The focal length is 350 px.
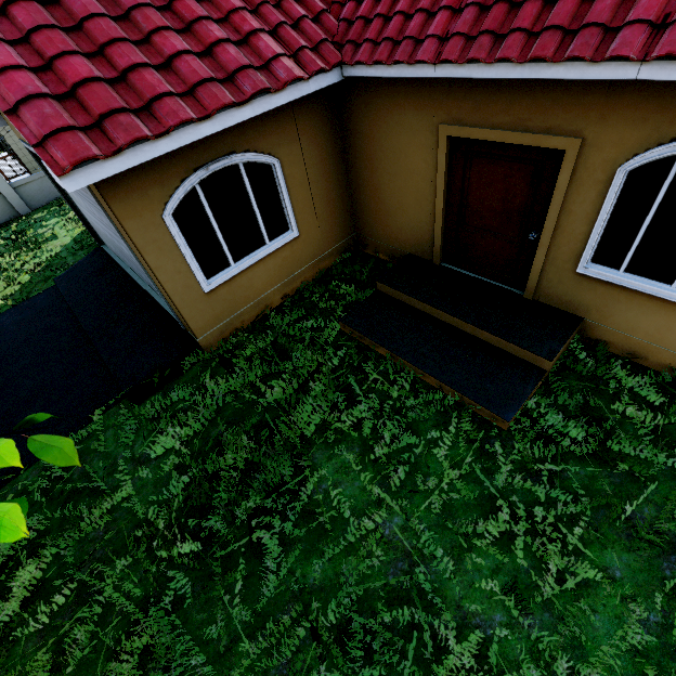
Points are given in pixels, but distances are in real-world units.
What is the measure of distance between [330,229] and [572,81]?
4.24 m

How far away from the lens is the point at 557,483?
12.3 feet

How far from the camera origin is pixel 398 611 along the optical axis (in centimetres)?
342

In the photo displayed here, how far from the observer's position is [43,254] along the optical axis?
10172 mm

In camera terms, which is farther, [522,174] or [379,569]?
[522,174]

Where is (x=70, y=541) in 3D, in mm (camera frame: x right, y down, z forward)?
(-3237, 2462, 4187)

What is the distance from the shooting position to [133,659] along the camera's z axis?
11.5 feet

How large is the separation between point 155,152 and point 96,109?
60 centimetres

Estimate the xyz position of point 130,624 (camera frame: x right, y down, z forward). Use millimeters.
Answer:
(-2226, 3074, 3708)

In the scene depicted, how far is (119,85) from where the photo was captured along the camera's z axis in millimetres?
3799

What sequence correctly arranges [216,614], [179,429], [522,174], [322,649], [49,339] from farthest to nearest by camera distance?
[49,339] > [179,429] > [522,174] > [216,614] > [322,649]

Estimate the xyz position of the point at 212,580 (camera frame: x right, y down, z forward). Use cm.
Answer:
(-140, 271, 388)

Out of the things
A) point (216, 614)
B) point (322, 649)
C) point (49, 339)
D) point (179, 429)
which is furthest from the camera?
point (49, 339)

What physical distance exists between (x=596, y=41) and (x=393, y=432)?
436 centimetres

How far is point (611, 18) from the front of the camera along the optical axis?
9.85 feet

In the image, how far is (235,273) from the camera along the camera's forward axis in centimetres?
577

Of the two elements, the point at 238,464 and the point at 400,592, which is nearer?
the point at 400,592

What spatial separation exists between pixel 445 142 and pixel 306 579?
5.67m

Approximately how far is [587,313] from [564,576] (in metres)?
3.26

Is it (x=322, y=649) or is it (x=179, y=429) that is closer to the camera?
(x=322, y=649)

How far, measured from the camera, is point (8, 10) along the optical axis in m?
3.61

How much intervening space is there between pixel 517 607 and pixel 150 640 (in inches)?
141

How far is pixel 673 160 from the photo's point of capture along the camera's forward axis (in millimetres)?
3323
